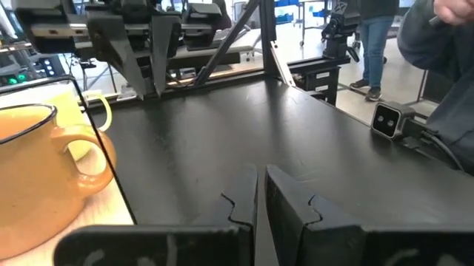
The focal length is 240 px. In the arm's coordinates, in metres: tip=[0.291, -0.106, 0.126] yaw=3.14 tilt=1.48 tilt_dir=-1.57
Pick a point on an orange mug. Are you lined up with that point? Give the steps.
Orange mug: pixel (47, 188)
Where the gripper would land if lowered straight down: below the image
Error right in the image ≈ -0.173 m
Error up in the image ≈ 0.067 m
Image right, in the arm's axes = (cos(yaw), sin(yaw)) = (cos(3.14), sin(3.14)) = (-1.000, 0.002)
Image up, in the arm's axes = (-sin(yaw), cos(yaw)) = (-0.002, -1.000)
Move = error right · image right + error up · image up = -0.173 · (-1.000, 0.002) + 0.067 · (-0.002, -1.000) = (0.173, -0.067) m
Target = tip + move = (0.291, -0.106) + (0.173, -0.067) = (0.464, -0.173) m
Distance to move = √(0.173² + (-0.067)²) = 0.186 m
Lined up (within 0.02 m)? 0.186 ≥ 0.02, so no
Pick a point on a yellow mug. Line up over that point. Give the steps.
Yellow mug: pixel (55, 95)
Where the gripper would land if lowered straight down: below the image
Error right in the image ≈ -0.234 m
Error up in the image ≈ 0.191 m
Image right, in the arm's axes = (cos(yaw), sin(yaw)) = (cos(3.14), sin(3.14)) = (-1.000, 0.002)
Image up, in the arm's axes = (-sin(yaw), cos(yaw)) = (-0.002, -1.000)
Move = error right · image right + error up · image up = -0.234 · (-1.000, 0.002) + 0.191 · (-0.002, -1.000) = (0.234, -0.191) m
Target = tip + move = (0.291, -0.106) + (0.234, -0.191) = (0.525, -0.297) m
Distance to move = √(0.234² + (-0.191)²) = 0.302 m
Lined up before moving (within 0.02 m)? 0.302 ≥ 0.02, so no
